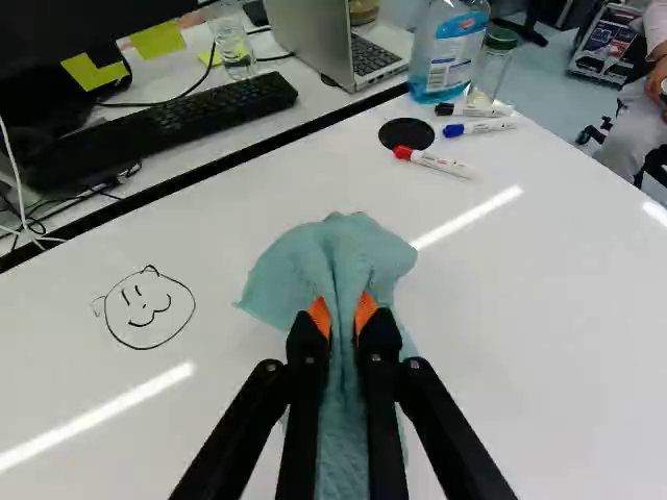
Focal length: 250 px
Q: between the green towel @ (334,250) and the point at (540,408) which is further from camera
Answer in JSON.
A: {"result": "point at (540,408)"}
Q: Compared with the desk @ (552,313), is the spray bottle @ (448,51) closer to the camera? Answer in JSON.
A: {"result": false}
Q: Between the point at (64,122) and the lidded jar @ (493,65), how far is it, in centimetres? No need to be exact. Answer in JSON.
A: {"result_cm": 74}
